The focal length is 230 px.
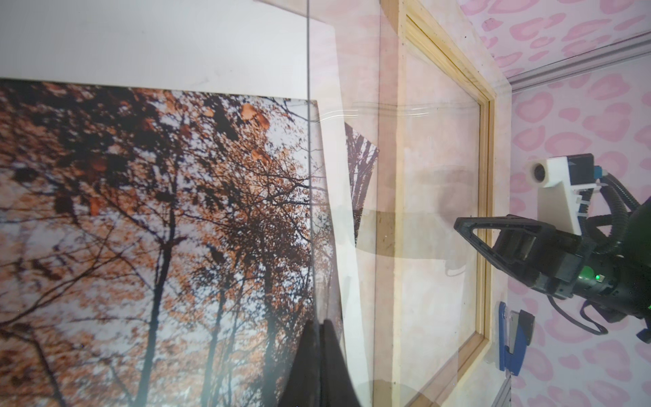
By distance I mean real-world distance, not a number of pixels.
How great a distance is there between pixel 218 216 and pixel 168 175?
30mm

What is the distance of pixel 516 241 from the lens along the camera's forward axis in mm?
268

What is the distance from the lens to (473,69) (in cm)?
33.8

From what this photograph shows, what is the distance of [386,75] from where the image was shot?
8.66 inches

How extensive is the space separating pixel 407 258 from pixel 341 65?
19.8 cm

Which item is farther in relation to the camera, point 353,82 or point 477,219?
point 477,219

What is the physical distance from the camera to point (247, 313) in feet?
0.45

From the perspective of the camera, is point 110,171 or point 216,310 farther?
point 216,310

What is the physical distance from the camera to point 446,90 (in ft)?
1.07

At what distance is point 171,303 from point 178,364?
29 millimetres

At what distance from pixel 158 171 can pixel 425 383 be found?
0.36m

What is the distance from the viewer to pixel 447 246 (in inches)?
13.11

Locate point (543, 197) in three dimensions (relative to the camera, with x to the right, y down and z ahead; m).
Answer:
(0.269, -0.007, 0.272)

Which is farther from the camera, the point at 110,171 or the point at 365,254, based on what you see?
the point at 365,254

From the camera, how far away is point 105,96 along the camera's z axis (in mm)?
96

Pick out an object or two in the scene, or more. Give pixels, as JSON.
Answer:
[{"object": "clear sheet", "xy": [422, 177]}]

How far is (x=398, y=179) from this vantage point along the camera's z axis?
8.46 inches

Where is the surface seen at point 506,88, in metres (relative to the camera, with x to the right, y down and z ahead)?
(0.463, -0.262, 0.558)
